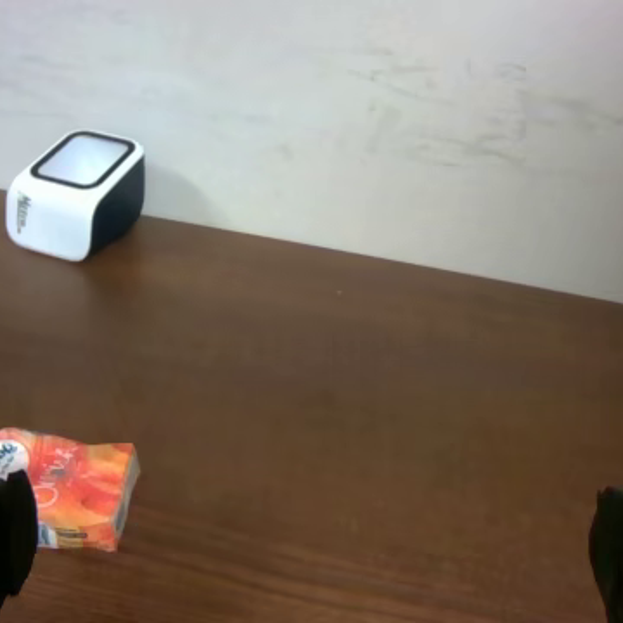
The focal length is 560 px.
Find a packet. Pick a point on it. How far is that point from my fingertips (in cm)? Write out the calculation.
Where the fingertips would meet: at (298, 515), depth ~ 9.5 cm
Packet: at (83, 475), depth ~ 27.5 cm
Ahead = object depth - fingertip depth = 27.5 - 9.5 = 18.0 cm
Right of the fingertips ~ -10.6 cm
Down from the fingertips ~ 4.7 cm
Total distance = sqrt(ahead**2 + right**2 + down**2) = sqrt(18.0**2 + (-10.6)**2 + 4.7**2) = 21.4 cm
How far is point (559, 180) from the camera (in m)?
0.567
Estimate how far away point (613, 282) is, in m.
0.611
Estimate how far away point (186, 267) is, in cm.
54.1
